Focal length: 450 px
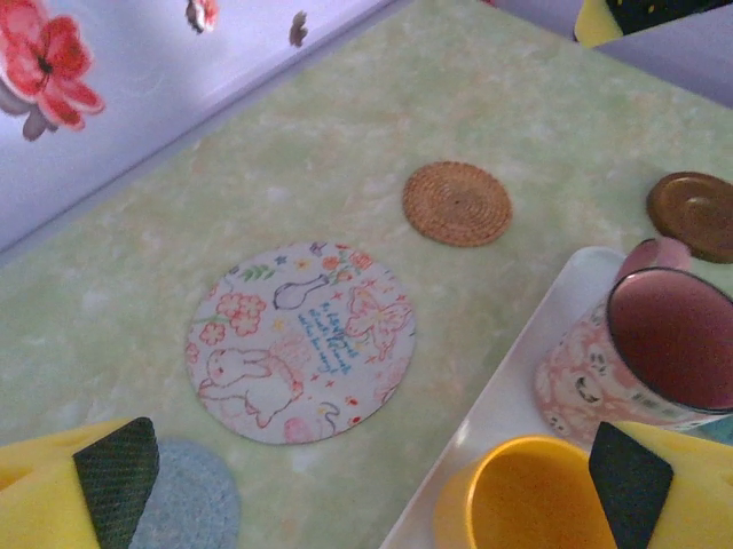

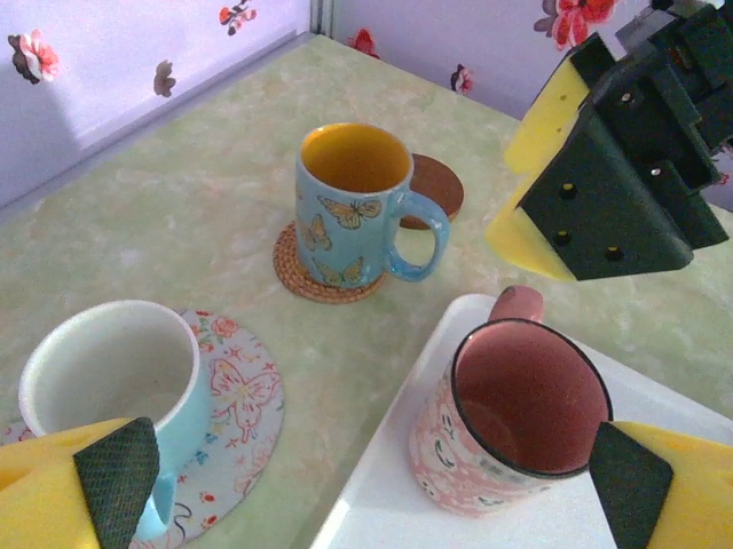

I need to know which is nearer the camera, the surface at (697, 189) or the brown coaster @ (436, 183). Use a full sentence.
Checking the surface at (697, 189) against the brown coaster @ (436, 183), the one with less depth is the surface at (697, 189).
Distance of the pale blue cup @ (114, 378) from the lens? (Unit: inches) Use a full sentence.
From the viewpoint of this photo, the pale blue cup @ (114, 378) is 11.2 in away.
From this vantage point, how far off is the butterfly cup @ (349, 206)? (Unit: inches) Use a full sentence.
In camera coordinates, the butterfly cup @ (349, 206) has a depth of 12.2 in.
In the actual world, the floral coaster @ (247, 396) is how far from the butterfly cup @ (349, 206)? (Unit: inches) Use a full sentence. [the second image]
As the crow flies, the floral coaster @ (247, 396) to the butterfly cup @ (349, 206) is 6.2 in.
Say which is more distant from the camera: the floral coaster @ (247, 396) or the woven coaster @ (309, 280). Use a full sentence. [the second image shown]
Of the floral coaster @ (247, 396) and the woven coaster @ (309, 280), the camera is farther from the woven coaster.
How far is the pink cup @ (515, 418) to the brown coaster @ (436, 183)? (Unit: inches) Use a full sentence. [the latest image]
The straight-line distance between the pink cup @ (515, 418) and the brown coaster @ (436, 183) is 10.6 in.
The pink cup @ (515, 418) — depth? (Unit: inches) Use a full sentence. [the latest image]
By my estimate, the pink cup @ (515, 418) is 12.4 in from the camera.
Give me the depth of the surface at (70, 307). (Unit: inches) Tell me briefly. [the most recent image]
The depth at the surface at (70, 307) is 14.1 in.
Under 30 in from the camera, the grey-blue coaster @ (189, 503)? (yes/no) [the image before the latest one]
Yes
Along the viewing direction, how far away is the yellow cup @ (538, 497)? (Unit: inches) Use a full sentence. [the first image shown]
Seen from the camera, the yellow cup @ (538, 497) lies at a depth of 11.3 in.
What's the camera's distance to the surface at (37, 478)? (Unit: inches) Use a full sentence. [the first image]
The distance from the camera to the surface at (37, 478) is 2.6 in.
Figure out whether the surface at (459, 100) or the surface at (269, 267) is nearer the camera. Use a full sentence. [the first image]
The nearer to the camera, of the surface at (269, 267) and the surface at (459, 100), is the surface at (269, 267).
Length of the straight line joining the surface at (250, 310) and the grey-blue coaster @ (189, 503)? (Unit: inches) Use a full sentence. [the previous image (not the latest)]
The grey-blue coaster @ (189, 503) lies at a distance from the surface at (250, 310) of about 5.7 in.
